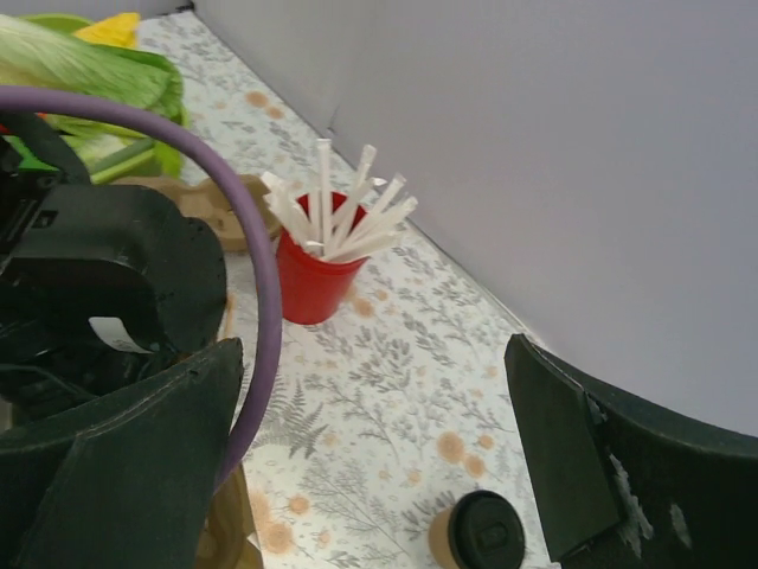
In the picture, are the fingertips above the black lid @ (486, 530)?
Yes.
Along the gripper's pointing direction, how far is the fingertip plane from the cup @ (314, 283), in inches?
11 in or so.
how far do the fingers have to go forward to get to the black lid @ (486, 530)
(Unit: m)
About 0.03 m along the axis.
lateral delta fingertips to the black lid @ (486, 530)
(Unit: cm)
From here, 11 cm right.
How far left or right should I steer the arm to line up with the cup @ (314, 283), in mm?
Roughly 75 mm left.
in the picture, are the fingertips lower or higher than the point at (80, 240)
The fingertips are lower in the picture.
